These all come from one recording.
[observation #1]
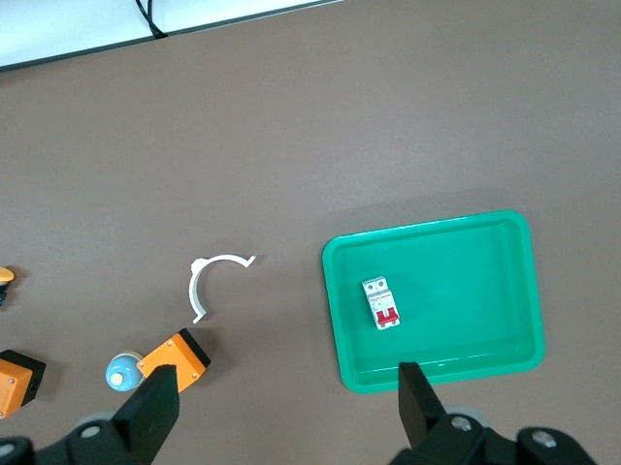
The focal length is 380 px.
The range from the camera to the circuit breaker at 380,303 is 581 mm.
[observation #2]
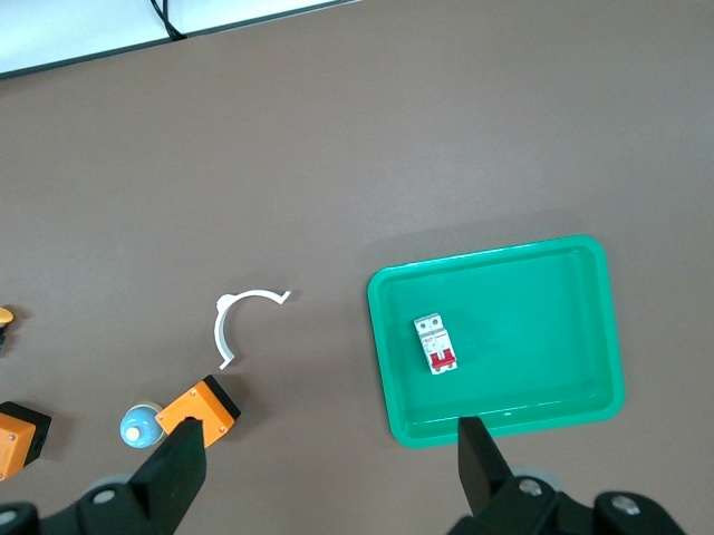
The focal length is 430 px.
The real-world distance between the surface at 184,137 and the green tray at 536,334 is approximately 588 mm.
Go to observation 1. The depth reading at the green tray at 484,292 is 624 mm.
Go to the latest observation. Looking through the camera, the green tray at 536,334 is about 625 mm away.
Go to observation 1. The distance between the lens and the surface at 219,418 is 658 mm.
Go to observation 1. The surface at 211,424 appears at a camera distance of 659 mm.
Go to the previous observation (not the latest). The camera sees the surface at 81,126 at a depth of 638 mm.
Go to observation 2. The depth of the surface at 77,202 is 642 mm.
